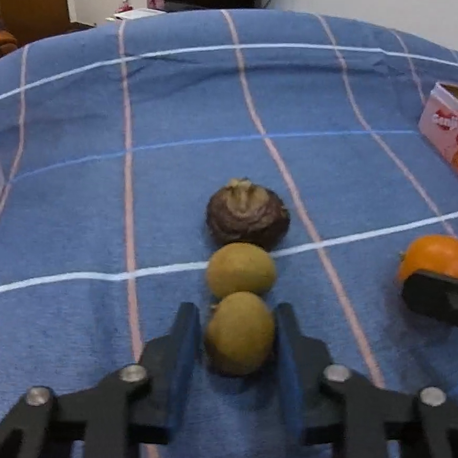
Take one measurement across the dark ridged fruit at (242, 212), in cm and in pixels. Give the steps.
True size ≈ 3.8 cm
Opposite edges: (206, 209), (290, 218)
Apparent size = √((290 − 206)² + (218 − 209)²) = 84 px
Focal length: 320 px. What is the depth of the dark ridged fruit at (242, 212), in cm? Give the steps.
Depth = focal length × true size / apparent size = 320 × 3.8 / 84 = 14.5 cm
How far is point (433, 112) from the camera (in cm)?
22.0
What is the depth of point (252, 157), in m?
0.192
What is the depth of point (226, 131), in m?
0.207
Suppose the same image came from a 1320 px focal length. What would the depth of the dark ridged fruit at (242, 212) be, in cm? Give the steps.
Depth = focal length × true size / apparent size = 1320 × 3.8 / 84 = 59.7 cm
